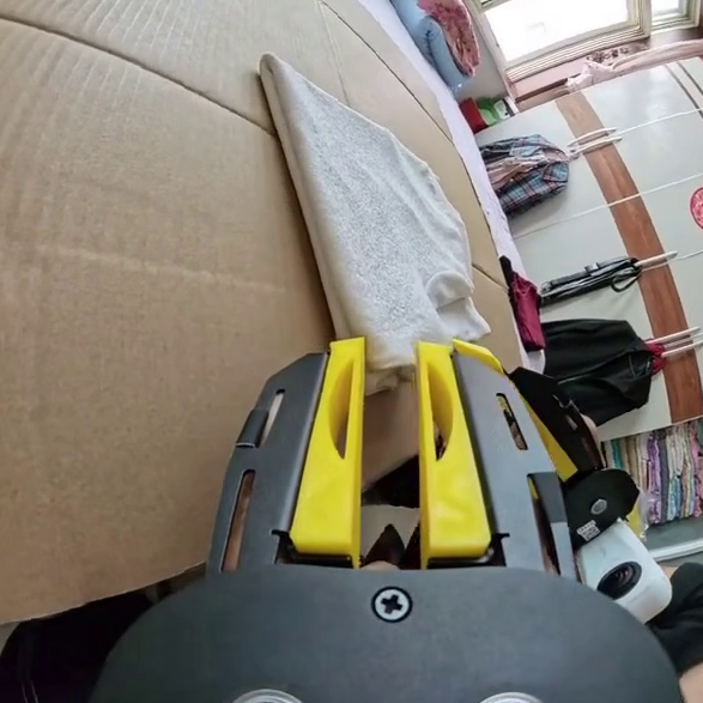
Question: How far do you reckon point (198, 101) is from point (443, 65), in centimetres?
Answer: 276.5 centimetres.

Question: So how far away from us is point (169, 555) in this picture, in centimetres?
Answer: 16.1 centimetres.

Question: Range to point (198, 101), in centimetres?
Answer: 25.0 centimetres.

